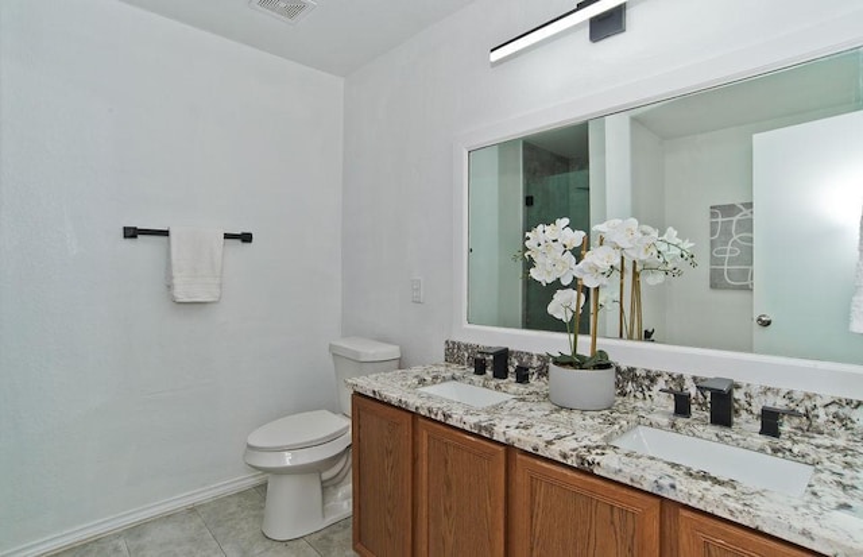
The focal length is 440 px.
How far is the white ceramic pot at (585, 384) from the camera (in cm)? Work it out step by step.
Edge pixels: (548, 386), (615, 389)
Physical size ≈ 19.4 cm
Size in pixels = √((615 − 548)² + (389 − 386)²) = 67 px
Distance = focal length × physical size / size in pixels = 440 × 19.4 / 67 = 127.4 cm
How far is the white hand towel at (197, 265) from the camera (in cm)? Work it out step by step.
Edge pixels: (196, 226), (196, 303)
Physical size ≈ 37.4 cm
Size in pixels = 303 − 226 = 77 px
Distance = focal length × physical size / size in pixels = 440 × 37.4 / 77 = 213.7 cm
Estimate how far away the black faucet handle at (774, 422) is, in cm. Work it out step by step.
Edge pixels: (760, 416), (803, 416)
Physical size ≈ 10.4 cm
Size in pixels = 803 − 760 = 43 px
Distance = focal length × physical size / size in pixels = 440 × 10.4 / 43 = 106.4 cm
